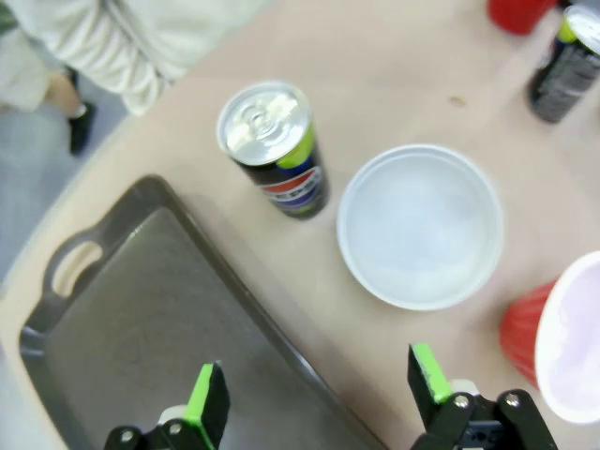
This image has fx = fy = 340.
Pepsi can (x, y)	(x=277, y=151)
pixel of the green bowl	No green bowl in this image.
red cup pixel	(x=562, y=337)
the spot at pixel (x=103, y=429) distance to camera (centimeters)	27.0
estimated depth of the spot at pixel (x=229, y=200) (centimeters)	29.4
